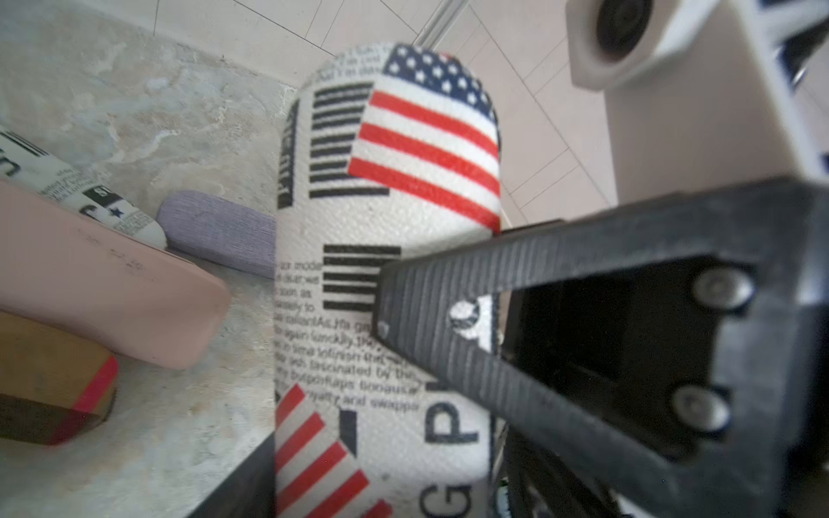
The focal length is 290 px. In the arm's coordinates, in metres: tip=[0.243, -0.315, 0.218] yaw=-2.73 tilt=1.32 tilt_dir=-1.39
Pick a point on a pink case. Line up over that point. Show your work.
Pink case: pixel (87, 281)
Spot straight below the gripper: (216, 506)
Error right in the picture ~ -0.135 m
Error up in the picture ~ 0.103 m
Picture right, in the arm's axes = (cos(yaw), sin(yaw)) = (cos(-2.73), sin(-2.73)) = (-0.916, -0.400)
Picture up, in the arm's axes = (-sin(yaw), cos(yaw)) = (0.400, -0.916)
Move = error right * picture right + error up * picture up = -0.135 * (-0.916, -0.400) + 0.103 * (0.400, -0.916) = (0.165, -0.040) m
New position = tip + move = (0.243, -0.315) + (0.165, -0.040) = (0.408, -0.355) m
Distance to move = sqrt(0.165**2 + (-0.040)**2) = 0.170 m
Already lined up (within 0.02 m)? 0.170 >= 0.02, so no
